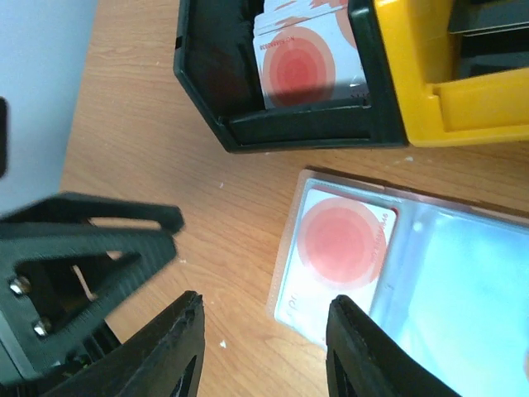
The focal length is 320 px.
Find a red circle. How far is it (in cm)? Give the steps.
Location: (339, 229)
Opposite edges: (298, 232), (385, 250)
Apparent size = sqrt((385 - 298)^2 + (250 - 232)^2) = 89 px
True size: about 5.3 cm
Distance from the camera = focal length * true size / apparent size = 320 * 5.3 / 89 = 19.1 cm
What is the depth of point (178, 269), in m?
0.301
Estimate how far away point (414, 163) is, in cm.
17.3
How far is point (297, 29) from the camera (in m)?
0.192
